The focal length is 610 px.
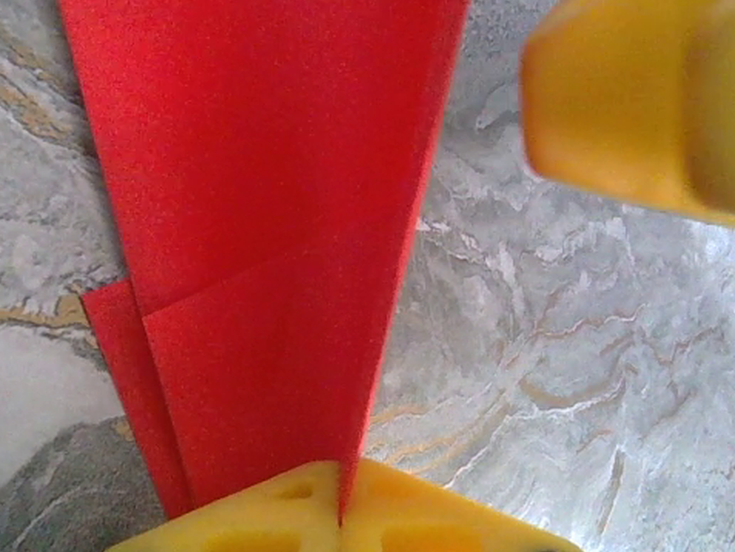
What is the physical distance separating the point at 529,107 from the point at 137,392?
0.199 feet

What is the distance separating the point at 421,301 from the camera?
0.399 feet

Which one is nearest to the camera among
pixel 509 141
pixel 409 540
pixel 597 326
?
pixel 409 540

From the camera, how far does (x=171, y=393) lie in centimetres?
8.2

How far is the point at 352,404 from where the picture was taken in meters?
0.097

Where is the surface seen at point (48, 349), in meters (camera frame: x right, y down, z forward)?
(-0.040, 0.009, 0.073)

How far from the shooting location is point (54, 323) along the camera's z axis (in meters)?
0.074

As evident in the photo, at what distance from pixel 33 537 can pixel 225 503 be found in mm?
23

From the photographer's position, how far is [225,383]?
8.6cm

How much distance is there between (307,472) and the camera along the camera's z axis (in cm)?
8.3

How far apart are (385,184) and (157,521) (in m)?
0.065

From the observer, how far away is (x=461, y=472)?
12.5 cm

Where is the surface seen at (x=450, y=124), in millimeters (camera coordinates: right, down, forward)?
(18, -34, 134)

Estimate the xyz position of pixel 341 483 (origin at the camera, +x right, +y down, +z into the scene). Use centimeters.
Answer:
(-0.4, 2.7, 8.0)

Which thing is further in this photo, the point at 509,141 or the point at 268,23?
the point at 509,141

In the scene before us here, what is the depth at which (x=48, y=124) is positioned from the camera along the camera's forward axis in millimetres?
75

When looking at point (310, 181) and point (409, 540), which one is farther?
point (310, 181)

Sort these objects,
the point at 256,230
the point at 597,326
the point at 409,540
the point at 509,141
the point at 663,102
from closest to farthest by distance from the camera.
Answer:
1. the point at 663,102
2. the point at 409,540
3. the point at 256,230
4. the point at 509,141
5. the point at 597,326

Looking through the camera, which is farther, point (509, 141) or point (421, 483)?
point (509, 141)

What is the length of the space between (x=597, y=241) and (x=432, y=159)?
0.072m

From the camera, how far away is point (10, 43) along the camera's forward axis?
73 mm

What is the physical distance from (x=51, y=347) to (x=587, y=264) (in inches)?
5.53

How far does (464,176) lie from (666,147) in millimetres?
86
